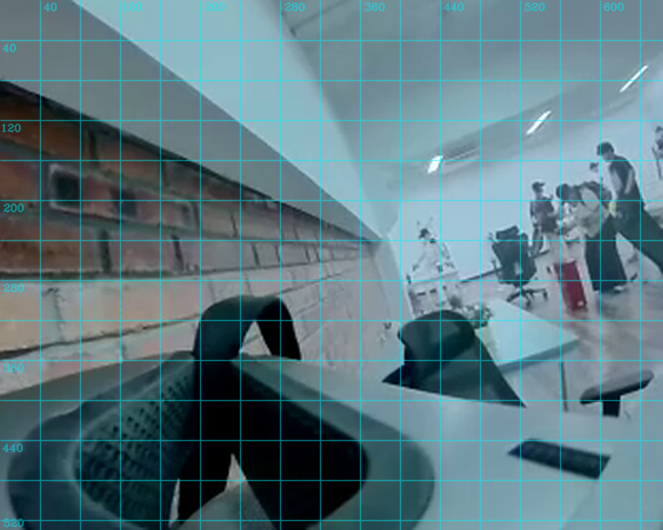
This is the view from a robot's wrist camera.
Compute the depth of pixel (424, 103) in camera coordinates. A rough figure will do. 3.14 m
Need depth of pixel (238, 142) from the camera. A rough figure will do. 0.36 m
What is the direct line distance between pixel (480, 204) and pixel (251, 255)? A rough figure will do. 5.08 m
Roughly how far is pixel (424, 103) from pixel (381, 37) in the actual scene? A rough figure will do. 0.82 m
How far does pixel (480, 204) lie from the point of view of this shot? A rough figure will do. 4.98 m
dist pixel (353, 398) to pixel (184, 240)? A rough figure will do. 0.37 m
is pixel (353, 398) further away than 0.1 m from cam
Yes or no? no
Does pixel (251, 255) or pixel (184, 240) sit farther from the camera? pixel (251, 255)
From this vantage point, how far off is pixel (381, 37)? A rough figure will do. 2.61 m
